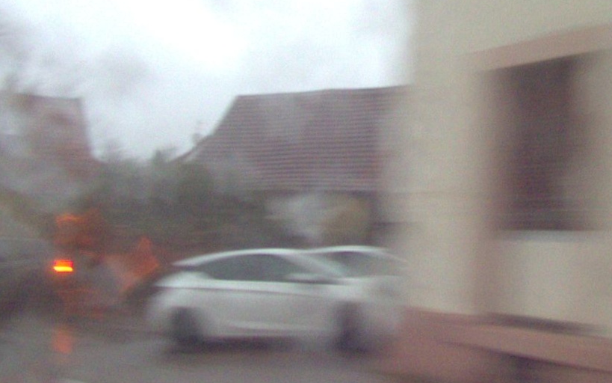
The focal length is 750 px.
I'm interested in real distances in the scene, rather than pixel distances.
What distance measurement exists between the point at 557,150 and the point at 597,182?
552mm

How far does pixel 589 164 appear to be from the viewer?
6064mm

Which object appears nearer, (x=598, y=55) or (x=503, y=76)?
(x=598, y=55)

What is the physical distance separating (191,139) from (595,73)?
62398mm

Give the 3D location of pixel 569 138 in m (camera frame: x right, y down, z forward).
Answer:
(2.26, -0.45, 6.28)

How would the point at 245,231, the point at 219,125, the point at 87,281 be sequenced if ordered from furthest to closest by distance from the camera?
1. the point at 219,125
2. the point at 245,231
3. the point at 87,281

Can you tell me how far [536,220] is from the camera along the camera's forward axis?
6559mm

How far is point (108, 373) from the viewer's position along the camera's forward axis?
19890 millimetres

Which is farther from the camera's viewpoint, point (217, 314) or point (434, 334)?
point (217, 314)

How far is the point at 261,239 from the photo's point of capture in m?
23.4

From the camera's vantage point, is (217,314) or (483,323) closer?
(483,323)

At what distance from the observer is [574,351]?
5.84 metres

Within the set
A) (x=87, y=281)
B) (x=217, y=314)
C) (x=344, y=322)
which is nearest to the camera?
(x=344, y=322)

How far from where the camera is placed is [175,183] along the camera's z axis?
71.6 feet

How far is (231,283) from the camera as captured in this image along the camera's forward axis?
1085 centimetres

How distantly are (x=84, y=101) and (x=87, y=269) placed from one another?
15.0 feet

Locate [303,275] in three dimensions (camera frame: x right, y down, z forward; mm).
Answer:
(-34, 1132, 10279)

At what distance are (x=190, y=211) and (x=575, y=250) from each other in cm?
1661

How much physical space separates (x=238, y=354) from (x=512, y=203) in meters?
5.25

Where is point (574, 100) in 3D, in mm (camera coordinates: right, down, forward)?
(2303, -756, 6299)

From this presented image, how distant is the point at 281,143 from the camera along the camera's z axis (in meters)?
38.5

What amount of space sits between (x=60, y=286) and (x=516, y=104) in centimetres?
1257

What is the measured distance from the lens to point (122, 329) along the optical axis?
20059mm
